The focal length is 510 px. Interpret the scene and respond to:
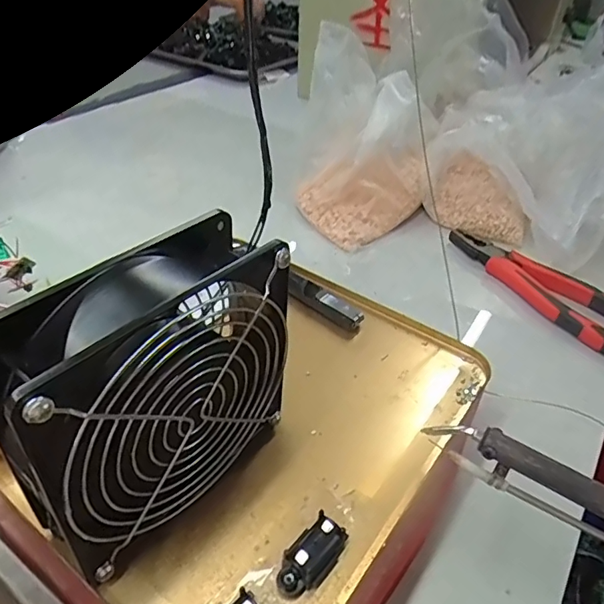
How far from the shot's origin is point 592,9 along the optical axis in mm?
1347

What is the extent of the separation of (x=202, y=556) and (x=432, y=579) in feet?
0.452

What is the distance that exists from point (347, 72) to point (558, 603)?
0.551 m

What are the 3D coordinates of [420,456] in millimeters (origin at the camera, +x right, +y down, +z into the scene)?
(61, 79, 262)

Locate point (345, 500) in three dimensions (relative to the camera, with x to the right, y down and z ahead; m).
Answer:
(0.021, 0.097, 0.250)

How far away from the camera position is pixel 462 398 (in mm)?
302

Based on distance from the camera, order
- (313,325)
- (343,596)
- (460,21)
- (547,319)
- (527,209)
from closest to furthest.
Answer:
(343,596) < (313,325) < (547,319) < (527,209) < (460,21)

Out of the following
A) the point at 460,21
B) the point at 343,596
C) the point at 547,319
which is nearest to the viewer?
the point at 343,596

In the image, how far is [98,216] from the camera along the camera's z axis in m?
0.539

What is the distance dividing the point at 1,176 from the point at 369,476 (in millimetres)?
595

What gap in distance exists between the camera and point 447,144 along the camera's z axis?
0.572 metres

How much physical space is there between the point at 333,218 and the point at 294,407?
0.986 ft

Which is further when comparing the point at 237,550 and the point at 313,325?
the point at 313,325

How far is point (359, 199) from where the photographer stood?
0.557 meters

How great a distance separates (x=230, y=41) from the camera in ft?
3.303

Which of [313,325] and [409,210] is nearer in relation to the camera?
[313,325]

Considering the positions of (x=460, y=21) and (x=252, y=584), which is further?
(x=460, y=21)

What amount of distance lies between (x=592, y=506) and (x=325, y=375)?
15.1 centimetres

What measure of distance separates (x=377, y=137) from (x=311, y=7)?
38.5cm

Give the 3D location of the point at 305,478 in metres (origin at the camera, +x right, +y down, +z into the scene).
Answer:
(0.002, 0.090, 0.260)

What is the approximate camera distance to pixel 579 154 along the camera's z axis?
51.5 centimetres

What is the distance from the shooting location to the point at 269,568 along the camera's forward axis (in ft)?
0.734

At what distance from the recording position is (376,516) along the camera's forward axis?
24.4 centimetres
